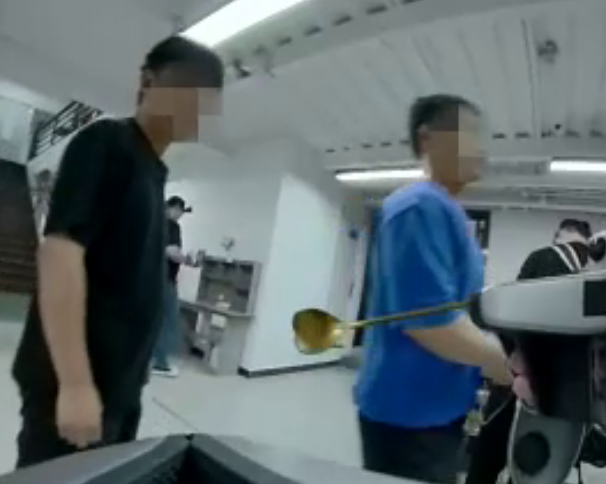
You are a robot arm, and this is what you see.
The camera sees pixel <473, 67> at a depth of 2.62 metres.
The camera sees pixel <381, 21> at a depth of 2.13 metres.
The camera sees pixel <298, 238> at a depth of 4.40 metres.
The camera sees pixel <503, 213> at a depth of 5.16 metres.
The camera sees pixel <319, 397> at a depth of 3.69 metres.
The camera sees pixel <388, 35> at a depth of 2.13 metres.
